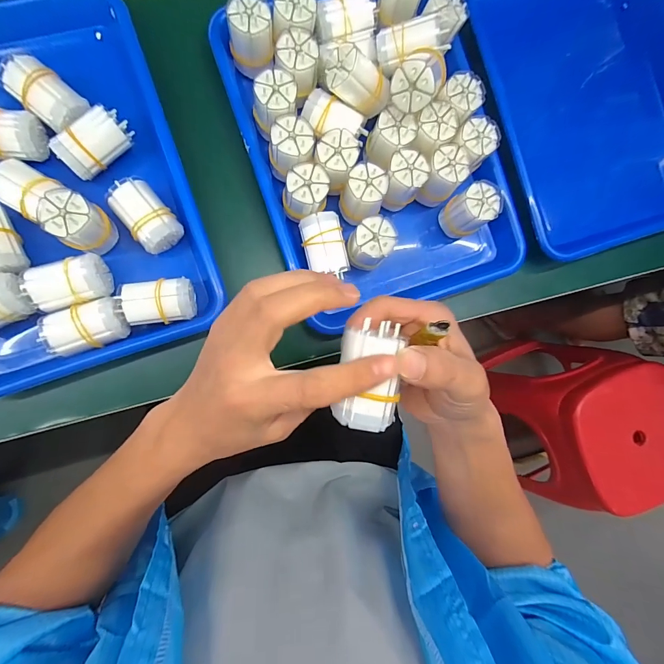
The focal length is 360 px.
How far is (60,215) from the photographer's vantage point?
28.9 cm

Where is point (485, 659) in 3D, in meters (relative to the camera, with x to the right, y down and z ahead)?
(0.087, 0.184, 0.205)

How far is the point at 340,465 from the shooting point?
19.49 inches

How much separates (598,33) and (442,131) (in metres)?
0.332

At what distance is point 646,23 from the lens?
434mm

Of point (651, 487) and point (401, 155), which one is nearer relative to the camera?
point (401, 155)

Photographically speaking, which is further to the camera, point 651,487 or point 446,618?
point 651,487

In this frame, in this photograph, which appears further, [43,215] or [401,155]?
[401,155]

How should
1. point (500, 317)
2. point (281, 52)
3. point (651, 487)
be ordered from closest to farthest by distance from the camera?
point (281, 52)
point (651, 487)
point (500, 317)

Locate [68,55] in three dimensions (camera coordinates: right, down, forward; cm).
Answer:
(-25.9, -27.2, 35.6)

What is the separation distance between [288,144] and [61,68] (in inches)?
9.96

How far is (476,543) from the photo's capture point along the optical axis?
13.52 inches

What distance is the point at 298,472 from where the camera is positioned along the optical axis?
469mm

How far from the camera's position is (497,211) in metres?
0.344

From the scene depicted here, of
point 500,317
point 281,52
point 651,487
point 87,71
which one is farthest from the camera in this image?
point 500,317

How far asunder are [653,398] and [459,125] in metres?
0.759

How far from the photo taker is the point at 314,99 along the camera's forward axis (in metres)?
0.343

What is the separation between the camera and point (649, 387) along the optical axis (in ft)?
2.490

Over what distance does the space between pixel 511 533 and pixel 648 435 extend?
2.101 ft

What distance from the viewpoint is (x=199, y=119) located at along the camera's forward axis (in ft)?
1.228

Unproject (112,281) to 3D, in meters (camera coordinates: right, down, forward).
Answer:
(-0.205, -0.047, 0.339)

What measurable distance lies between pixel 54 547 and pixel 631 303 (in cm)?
101.4

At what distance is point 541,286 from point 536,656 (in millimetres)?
338
